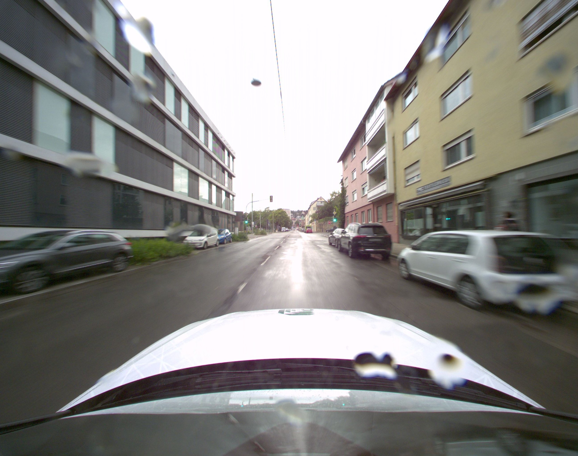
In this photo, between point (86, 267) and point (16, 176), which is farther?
point (16, 176)

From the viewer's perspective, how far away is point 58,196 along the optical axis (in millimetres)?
10587

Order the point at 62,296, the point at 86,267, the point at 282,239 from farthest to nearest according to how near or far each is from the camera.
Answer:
the point at 282,239
the point at 86,267
the point at 62,296

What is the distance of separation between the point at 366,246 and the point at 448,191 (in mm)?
5056

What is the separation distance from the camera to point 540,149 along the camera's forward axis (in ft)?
22.5

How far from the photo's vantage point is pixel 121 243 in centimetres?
828

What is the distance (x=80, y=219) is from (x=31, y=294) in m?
8.56

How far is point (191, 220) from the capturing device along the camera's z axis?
24.2 m

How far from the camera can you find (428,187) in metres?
12.6

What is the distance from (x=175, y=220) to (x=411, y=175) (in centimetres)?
2064

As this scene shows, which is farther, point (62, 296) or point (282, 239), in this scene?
point (282, 239)

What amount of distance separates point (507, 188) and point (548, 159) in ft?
4.84

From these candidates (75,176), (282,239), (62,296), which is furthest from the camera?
(282,239)

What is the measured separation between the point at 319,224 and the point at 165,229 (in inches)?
2300

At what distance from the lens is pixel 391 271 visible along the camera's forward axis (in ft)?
24.2

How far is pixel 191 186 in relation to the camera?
2412 cm

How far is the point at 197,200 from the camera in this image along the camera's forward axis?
81.8 ft

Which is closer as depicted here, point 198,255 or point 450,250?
point 450,250

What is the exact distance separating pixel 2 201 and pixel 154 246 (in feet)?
18.6

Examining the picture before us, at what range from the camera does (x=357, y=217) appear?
28.7 metres

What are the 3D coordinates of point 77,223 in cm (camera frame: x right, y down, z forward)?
(-1157, -16, 1163)

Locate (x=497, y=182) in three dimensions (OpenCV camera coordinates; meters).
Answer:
(7.96, -1.71, 8.41)

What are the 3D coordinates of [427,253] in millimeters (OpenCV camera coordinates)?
(3349, 659, 5372)
